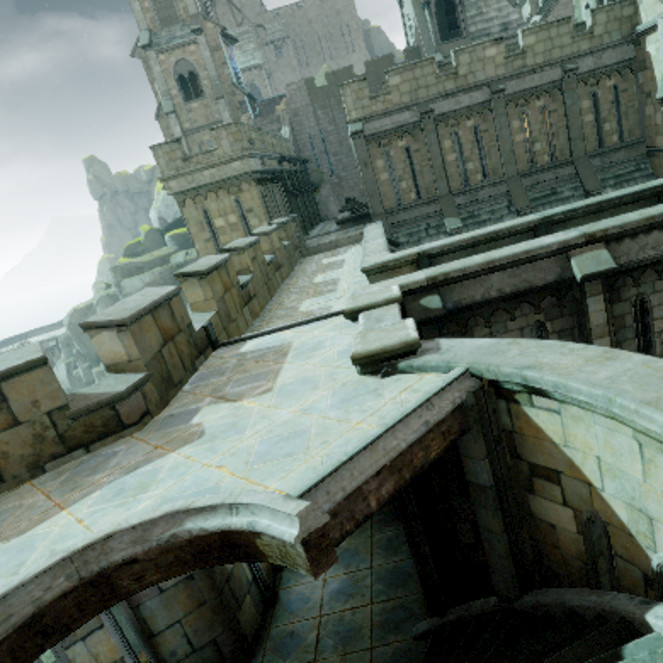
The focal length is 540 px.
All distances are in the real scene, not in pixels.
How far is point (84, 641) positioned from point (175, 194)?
2077 centimetres

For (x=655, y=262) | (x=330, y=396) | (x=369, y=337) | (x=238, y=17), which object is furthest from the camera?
(x=238, y=17)

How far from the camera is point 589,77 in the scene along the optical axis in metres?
23.7

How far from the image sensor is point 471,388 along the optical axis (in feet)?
19.8

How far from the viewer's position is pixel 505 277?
1086 centimetres

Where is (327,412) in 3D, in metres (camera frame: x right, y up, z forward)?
(-0.03, -0.97, 6.44)

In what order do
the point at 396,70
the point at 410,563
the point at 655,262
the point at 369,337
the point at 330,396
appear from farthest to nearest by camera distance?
the point at 396,70
the point at 655,262
the point at 410,563
the point at 369,337
the point at 330,396

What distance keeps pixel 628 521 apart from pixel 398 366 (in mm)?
3134

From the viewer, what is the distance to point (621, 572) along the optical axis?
17.8 feet

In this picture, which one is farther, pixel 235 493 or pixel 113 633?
pixel 113 633

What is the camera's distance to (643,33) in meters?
22.6

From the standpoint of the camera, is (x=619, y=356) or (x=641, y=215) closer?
(x=619, y=356)

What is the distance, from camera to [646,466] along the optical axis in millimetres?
4525

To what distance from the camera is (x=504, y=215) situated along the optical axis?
24.9m

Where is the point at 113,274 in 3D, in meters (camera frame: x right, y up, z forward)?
(-15.81, 4.06, 42.39)

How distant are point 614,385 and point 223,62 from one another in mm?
47795

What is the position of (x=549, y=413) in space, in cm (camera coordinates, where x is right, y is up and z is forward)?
(235, -89, 557)

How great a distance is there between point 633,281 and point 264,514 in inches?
377

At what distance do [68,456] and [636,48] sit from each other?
27183 mm

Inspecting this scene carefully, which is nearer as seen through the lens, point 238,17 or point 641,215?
point 641,215

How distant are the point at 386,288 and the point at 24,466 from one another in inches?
255

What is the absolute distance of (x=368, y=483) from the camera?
16.8 feet

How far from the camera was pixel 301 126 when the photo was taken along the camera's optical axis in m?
45.4
